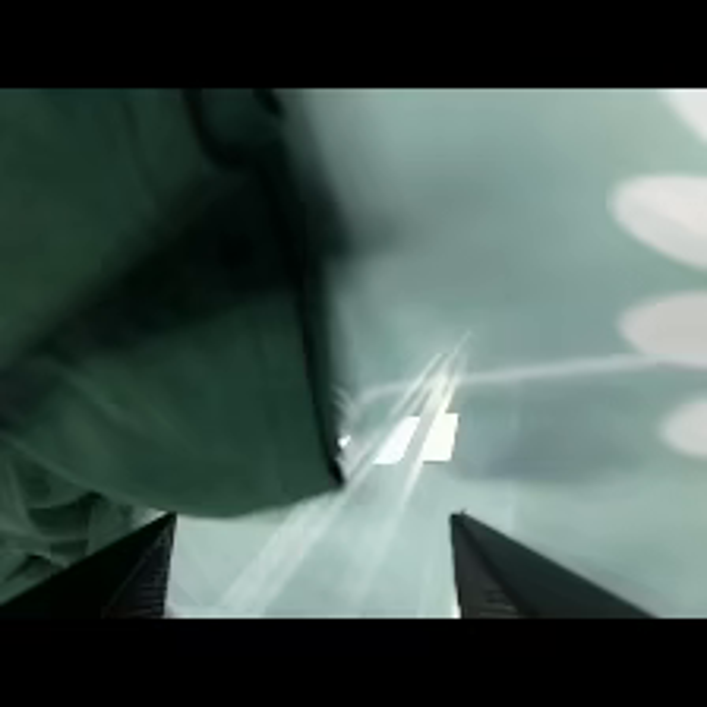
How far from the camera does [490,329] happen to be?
0.520 ft

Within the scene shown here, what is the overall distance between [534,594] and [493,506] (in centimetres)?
5.0

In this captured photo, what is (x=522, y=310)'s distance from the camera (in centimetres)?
15.2

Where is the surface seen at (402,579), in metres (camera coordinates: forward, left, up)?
(0.234, -0.031, -0.060)

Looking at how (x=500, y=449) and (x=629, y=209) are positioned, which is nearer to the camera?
(x=629, y=209)

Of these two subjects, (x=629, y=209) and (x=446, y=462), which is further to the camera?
(x=446, y=462)

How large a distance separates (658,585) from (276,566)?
5.35 inches

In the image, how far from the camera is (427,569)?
0.224m

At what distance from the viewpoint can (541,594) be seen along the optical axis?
14.2 centimetres

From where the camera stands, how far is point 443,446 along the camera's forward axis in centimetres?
18.8

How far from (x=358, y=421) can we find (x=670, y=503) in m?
0.078

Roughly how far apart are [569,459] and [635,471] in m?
0.014

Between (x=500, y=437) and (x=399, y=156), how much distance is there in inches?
2.84

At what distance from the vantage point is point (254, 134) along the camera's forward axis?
0.517 ft

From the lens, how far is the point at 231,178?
0.167 m

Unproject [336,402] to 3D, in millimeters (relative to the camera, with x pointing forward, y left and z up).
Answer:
(198, -8, -3)

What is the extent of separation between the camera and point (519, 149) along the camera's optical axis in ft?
0.432

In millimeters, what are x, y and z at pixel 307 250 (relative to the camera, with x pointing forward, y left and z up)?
(171, 0, 34)

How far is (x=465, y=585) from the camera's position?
18.3 centimetres

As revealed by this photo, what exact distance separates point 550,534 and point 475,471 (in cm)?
2.6
